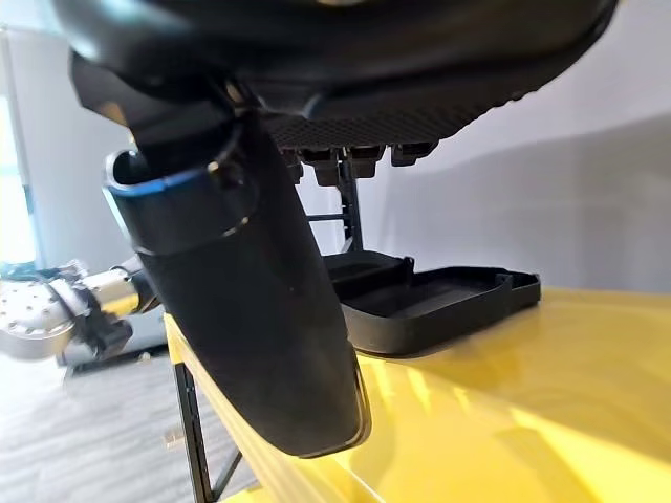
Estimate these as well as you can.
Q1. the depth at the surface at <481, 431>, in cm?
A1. Around 13.2 centimeters.

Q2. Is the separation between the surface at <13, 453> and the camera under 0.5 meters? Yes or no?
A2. No.

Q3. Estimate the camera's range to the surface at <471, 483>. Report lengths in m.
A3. Around 0.110 meters.

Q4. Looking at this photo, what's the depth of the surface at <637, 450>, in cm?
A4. Around 11.2 centimeters.

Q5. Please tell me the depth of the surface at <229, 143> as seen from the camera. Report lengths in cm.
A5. Around 5.2 centimeters.

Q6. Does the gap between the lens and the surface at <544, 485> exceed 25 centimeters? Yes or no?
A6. No.

